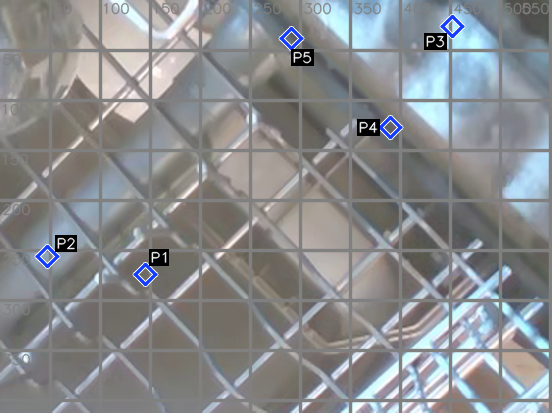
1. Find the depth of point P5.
Approx. 31.8 cm.
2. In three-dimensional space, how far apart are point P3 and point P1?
Approx. 30.8 cm.
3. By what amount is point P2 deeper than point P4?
Approx. 25.9 cm.
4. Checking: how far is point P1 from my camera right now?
Approx. 57.7 cm.
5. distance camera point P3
Approx. 30.4 cm.
